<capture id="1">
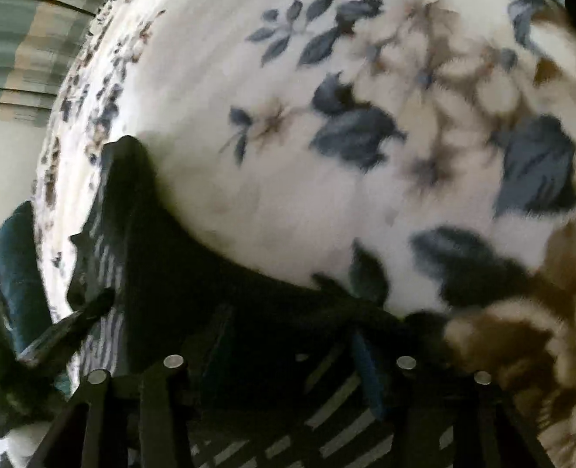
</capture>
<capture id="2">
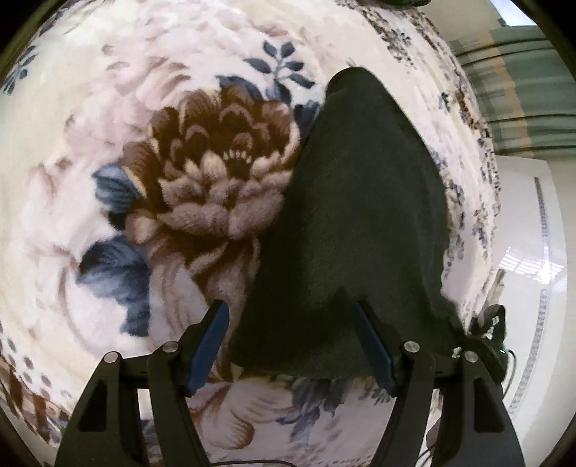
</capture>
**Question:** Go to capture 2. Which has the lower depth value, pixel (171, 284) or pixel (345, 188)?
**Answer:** Pixel (171, 284), it seems.

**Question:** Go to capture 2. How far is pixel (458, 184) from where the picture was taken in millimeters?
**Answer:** It's roughly 359 millimeters from the lens.

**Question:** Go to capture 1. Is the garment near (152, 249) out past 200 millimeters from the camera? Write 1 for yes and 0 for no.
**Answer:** 0

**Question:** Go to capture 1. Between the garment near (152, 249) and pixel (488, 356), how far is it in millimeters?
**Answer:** Best guess: 163 millimeters.

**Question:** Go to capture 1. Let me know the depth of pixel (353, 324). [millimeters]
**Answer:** Roughly 96 millimeters.

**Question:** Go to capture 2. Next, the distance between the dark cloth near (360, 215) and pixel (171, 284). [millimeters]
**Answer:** ~137 millimeters

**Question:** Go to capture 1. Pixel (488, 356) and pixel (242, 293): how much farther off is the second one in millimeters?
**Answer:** Just about 50 millimeters.

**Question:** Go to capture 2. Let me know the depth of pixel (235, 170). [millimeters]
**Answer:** That's 136 millimeters.

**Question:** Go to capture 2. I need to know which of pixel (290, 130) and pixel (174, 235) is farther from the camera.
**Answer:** The more distant is pixel (290, 130).

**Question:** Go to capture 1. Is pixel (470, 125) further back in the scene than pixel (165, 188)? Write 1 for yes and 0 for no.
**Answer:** 0

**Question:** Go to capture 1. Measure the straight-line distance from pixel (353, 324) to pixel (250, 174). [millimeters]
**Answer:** Somewhere around 83 millimeters.

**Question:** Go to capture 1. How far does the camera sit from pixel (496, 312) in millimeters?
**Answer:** Approximately 70 millimeters.

